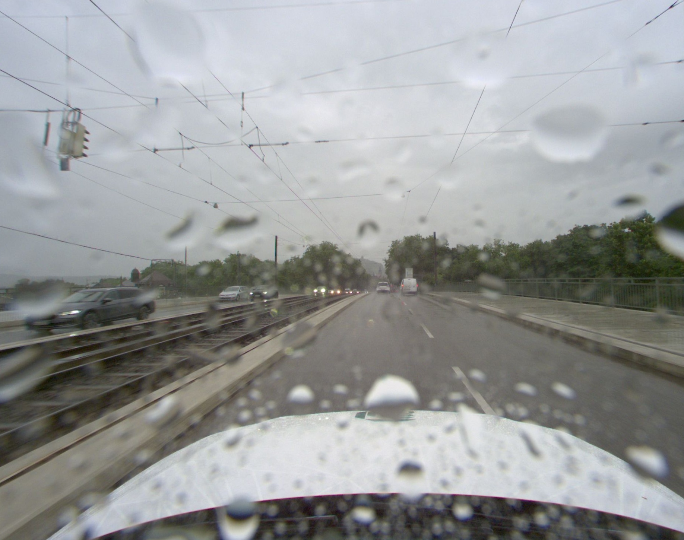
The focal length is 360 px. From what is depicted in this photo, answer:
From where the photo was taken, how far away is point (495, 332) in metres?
9.42

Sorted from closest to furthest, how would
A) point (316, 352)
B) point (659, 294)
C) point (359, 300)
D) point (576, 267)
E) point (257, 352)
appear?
point (257, 352) < point (316, 352) < point (659, 294) < point (359, 300) < point (576, 267)

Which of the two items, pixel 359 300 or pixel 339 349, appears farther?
pixel 359 300

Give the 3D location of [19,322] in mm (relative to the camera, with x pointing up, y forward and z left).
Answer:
(-2271, 17346, 13896)

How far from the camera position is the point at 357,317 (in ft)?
45.9

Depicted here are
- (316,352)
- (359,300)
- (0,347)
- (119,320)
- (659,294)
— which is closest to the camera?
(316,352)

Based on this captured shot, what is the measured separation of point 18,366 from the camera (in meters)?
6.99

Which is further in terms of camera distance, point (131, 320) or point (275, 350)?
point (131, 320)

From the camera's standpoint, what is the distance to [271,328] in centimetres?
1095

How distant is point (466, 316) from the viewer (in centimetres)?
1402

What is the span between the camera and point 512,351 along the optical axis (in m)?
7.03

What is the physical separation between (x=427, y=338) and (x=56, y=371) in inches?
285

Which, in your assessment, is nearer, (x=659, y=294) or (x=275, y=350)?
(x=275, y=350)

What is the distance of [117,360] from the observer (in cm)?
711

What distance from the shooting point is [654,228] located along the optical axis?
43.1m

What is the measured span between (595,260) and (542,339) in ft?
183

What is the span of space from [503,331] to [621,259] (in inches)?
1889

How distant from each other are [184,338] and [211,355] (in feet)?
7.92

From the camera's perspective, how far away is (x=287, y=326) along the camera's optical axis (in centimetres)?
1177

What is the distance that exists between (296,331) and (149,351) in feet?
10.5

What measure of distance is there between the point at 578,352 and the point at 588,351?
49cm

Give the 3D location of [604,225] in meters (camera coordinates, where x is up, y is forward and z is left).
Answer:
(8.89, 68.49, -53.74)

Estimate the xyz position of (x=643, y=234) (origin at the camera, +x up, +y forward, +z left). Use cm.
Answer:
(481, 4604, -4202)
